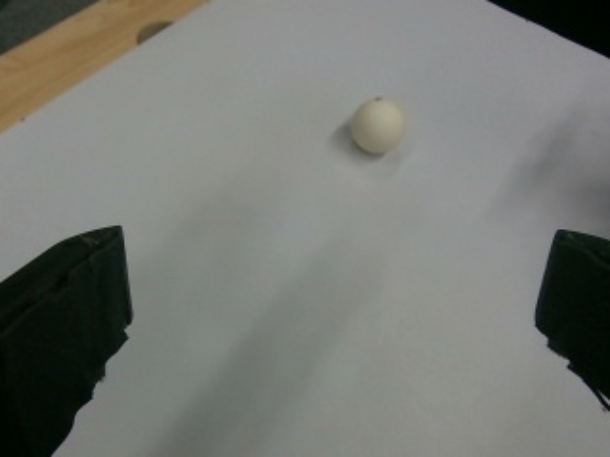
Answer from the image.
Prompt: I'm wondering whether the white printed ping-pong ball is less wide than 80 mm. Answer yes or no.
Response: yes

